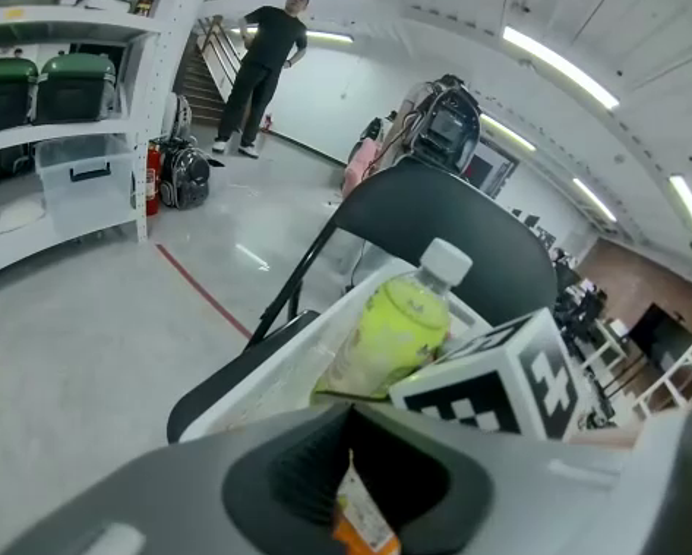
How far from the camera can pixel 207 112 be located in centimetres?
283.9

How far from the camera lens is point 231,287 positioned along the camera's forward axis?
0.993 m

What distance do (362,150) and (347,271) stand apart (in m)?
1.009

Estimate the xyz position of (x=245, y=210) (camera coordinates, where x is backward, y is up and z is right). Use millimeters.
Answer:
(-1626, 537, -790)

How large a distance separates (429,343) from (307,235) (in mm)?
1683

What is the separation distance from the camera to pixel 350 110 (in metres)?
3.610

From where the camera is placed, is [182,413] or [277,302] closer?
[182,413]

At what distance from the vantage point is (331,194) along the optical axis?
9.329ft

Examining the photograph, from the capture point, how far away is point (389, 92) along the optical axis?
322.2 centimetres

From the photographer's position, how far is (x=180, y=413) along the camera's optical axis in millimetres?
229

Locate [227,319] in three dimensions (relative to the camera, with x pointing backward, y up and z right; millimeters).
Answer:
(-848, -173, -496)

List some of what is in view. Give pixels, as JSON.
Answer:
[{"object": "orange packet", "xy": [366, 542]}]

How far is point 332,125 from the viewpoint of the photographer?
3.843 meters

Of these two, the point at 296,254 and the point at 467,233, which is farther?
the point at 296,254

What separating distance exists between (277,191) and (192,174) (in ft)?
3.362

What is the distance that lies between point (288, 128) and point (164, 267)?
450.2 cm

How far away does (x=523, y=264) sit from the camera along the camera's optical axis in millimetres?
322

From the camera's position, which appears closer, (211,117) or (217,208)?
(217,208)
